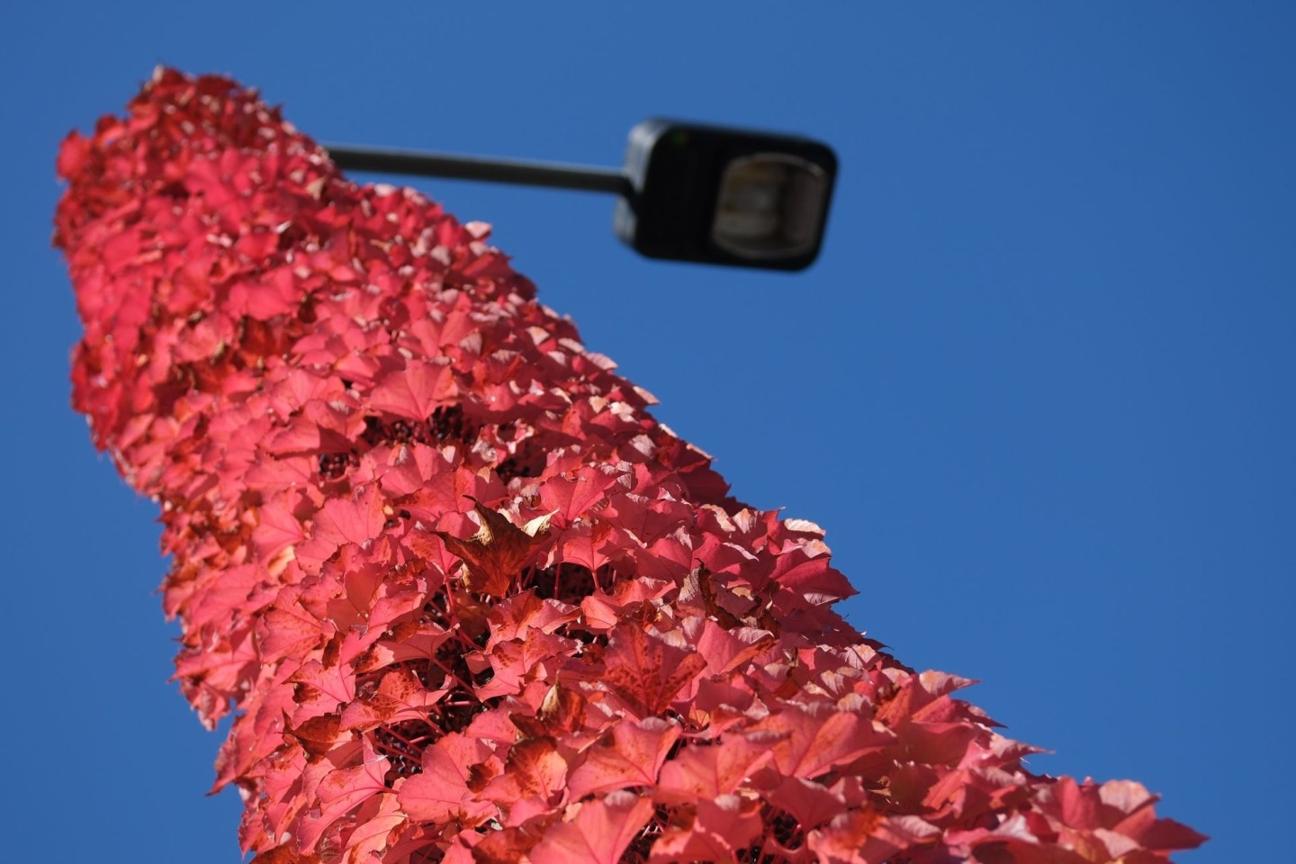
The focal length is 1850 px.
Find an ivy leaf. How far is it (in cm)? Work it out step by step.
Pixel: (497, 549)
Edge pixels: (468, 568), (553, 515)
Size in the image = √((553 − 468)² + (568 − 515)²) = 100 px
True size ≈ 8.5 cm
Depth = focal length × true size / size in the image = 1850 × 8.5 / 100 = 157.2 cm
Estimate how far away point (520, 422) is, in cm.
183.8
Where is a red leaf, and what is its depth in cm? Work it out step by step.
Pixel: (819, 739)
Edge pixels: (753, 728), (892, 737)
Size in the image = √((892 − 753)² + (737 − 728)²) = 139 px
True size ≈ 10.6 cm
Depth = focal length × true size / size in the image = 1850 × 10.6 / 139 = 141.1 cm
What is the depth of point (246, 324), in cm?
211.0
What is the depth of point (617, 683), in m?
1.474
